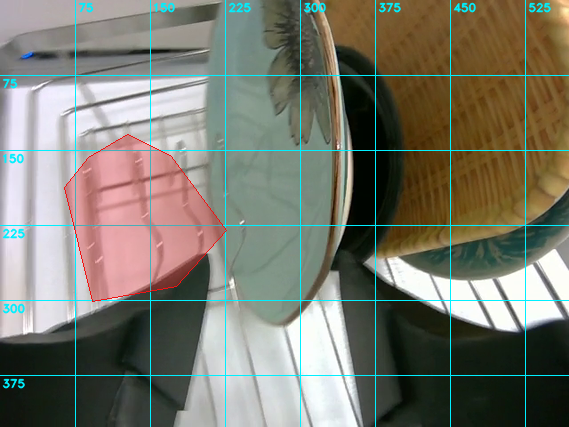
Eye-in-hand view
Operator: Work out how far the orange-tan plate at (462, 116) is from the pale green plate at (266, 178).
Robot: I'd say 10.8 centimetres.
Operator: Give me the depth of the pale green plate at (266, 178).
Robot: About 20.1 centimetres.
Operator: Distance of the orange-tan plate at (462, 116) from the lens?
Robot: It's 17.7 centimetres away.
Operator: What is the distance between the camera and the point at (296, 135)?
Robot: Maybe 16.8 centimetres.
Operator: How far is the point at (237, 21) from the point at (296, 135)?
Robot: ~9.7 centimetres
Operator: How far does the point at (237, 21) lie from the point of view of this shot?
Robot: 21.1 centimetres from the camera.
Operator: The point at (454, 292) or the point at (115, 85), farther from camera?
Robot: My answer is the point at (115, 85).
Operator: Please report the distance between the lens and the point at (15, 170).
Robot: About 32.8 centimetres from the camera.
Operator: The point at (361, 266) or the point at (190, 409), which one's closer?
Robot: The point at (361, 266), I think.
